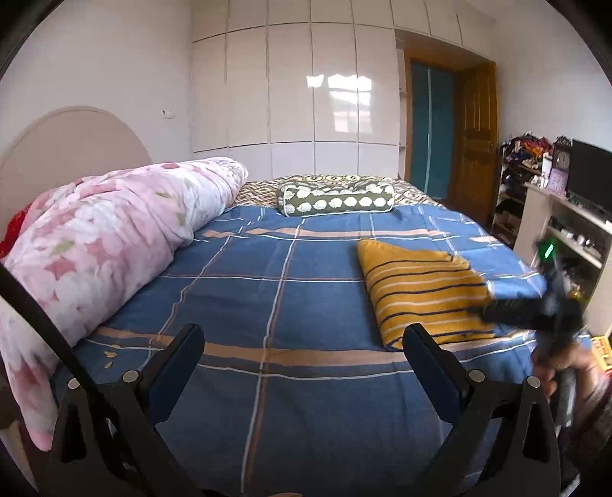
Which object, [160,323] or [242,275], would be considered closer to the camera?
[160,323]

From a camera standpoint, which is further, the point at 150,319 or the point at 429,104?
the point at 429,104

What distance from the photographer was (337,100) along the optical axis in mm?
1819

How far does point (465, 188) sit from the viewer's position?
94.96 inches

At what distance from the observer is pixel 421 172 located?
9.308 feet

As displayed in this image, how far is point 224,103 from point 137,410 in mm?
2431

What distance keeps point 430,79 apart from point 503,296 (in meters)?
3.346

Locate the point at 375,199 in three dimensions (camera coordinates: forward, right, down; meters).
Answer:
(0.760, 0.241, -0.195)

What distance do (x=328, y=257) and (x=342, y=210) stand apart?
11.47 inches

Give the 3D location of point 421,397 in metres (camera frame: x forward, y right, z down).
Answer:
(0.216, 0.138, 0.167)

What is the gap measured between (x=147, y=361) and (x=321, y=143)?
2.179 metres

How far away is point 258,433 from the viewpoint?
18.9cm

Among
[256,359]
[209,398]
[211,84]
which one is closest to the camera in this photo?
[209,398]

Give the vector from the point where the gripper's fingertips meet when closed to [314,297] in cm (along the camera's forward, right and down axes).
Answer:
(27.8, 1.9, 3.6)

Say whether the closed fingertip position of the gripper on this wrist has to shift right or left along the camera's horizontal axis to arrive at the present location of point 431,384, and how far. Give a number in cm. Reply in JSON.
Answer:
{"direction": "right", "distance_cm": 5.1}

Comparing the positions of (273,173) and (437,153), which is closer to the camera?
(273,173)

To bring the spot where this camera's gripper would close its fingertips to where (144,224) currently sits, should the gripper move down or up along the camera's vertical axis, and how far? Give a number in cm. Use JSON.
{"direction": "up", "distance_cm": 10.0}

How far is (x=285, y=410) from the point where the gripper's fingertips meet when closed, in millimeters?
161

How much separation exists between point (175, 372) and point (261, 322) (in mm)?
281

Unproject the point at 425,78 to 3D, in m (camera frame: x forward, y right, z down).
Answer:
(2.164, 1.630, -2.389)

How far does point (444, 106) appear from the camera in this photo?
2330 millimetres

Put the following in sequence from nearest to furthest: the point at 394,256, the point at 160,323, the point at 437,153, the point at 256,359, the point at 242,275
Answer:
1. the point at 256,359
2. the point at 160,323
3. the point at 394,256
4. the point at 242,275
5. the point at 437,153

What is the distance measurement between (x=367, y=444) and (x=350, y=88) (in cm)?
239.0

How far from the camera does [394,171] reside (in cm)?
214.2

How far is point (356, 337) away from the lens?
31.7 centimetres

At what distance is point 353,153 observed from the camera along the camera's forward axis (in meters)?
2.072

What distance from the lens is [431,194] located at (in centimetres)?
298.7
